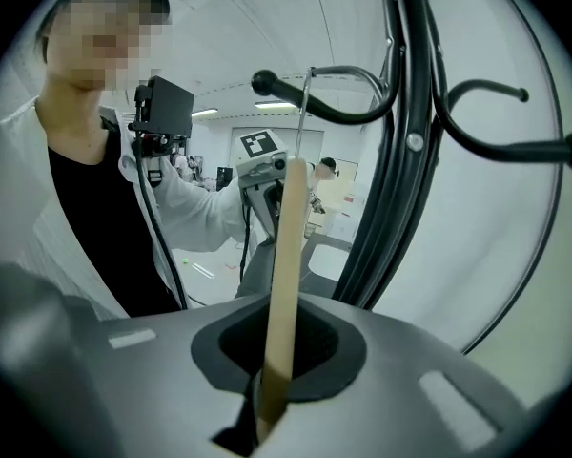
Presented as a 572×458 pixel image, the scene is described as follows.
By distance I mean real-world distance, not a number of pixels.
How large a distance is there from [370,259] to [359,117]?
0.414 feet

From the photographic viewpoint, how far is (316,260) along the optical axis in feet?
3.331

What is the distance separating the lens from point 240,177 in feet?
0.777

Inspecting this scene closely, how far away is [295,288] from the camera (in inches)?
3.14

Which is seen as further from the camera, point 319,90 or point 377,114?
point 319,90

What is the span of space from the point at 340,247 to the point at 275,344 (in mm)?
1275

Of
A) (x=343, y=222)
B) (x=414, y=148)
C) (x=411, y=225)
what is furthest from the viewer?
(x=343, y=222)

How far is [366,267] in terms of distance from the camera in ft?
0.427

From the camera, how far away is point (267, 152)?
22.2 cm

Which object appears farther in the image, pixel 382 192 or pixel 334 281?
pixel 334 281

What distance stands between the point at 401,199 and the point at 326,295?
2.392 feet

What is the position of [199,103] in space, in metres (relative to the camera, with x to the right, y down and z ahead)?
(-2.549, -3.612, 2.983)

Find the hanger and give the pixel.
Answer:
(286, 266)

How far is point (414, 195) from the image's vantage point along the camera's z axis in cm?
9.2

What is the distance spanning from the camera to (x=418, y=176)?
0.278 feet

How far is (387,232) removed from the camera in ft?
0.365

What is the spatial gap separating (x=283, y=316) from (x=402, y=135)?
0.153 meters

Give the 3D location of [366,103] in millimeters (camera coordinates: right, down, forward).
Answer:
(1508, -2348, 1934)
